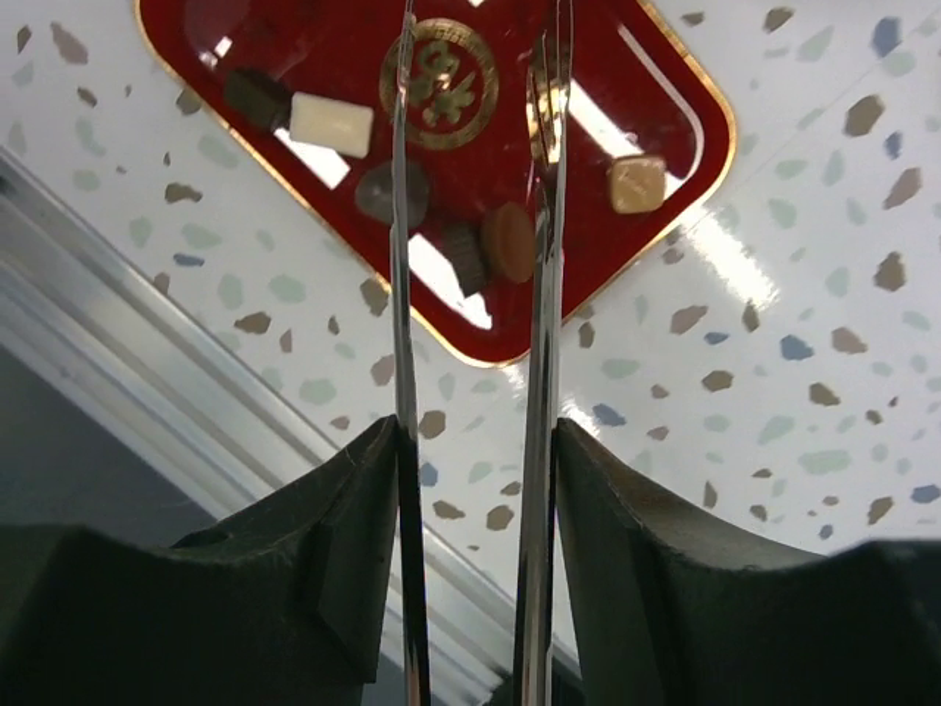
To list the light brown cube at (x=635, y=177) ahead of the round gold emblem when naming things across the image from one edge to the other, which edge, right or left, do you begin at? Answer: Right
To slide the light brown cube at (x=635, y=177) until it touches the round gold emblem, which way, right or left, must the light brown cube at (x=635, y=177) be pushed as seen in the image? Answer: Left
Which half of the picture would contain the part of the red tray at (x=641, y=94), left or right, after a flip that keeps the top and bottom edges where they are? Answer: Left
